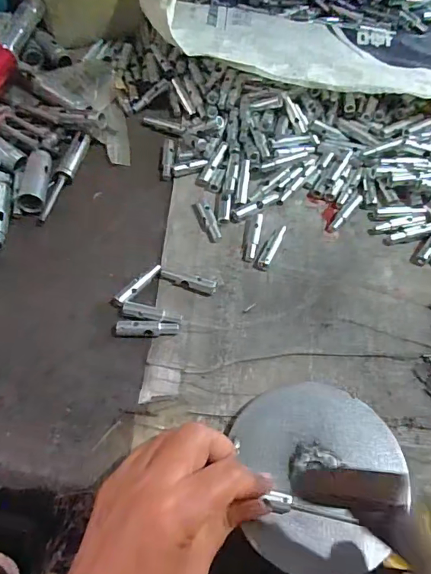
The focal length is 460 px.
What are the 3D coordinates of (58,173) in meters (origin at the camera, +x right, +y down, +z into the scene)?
(-0.159, -0.115, 0.463)

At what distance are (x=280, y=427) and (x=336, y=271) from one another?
0.528 feet

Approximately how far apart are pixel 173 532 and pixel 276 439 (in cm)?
10.5

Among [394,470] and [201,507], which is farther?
[394,470]

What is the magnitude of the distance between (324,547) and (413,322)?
19.9cm

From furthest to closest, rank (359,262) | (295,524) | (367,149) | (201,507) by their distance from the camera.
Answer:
(367,149) → (359,262) → (295,524) → (201,507)

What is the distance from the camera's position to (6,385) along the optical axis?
0.35m

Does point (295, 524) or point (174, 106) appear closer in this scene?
point (295, 524)

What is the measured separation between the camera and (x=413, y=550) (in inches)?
8.17

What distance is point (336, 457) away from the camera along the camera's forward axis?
1.057 ft

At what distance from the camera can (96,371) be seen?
1.196 feet

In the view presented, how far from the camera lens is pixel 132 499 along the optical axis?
0.875 feet

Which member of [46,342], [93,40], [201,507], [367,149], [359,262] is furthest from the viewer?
[93,40]

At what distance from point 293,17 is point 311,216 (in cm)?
32.8

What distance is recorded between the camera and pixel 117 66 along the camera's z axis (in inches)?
22.00

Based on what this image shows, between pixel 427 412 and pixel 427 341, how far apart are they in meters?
0.06

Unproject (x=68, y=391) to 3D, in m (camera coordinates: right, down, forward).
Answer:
(-0.114, 0.081, 0.354)

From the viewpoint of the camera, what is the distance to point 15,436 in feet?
1.09

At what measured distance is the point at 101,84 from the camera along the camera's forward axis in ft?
1.72

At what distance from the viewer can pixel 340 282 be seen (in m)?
0.41

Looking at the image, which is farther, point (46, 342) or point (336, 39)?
point (336, 39)

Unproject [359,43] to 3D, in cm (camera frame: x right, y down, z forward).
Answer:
(18.4, -31.0, 58.1)

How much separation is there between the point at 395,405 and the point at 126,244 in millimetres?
270
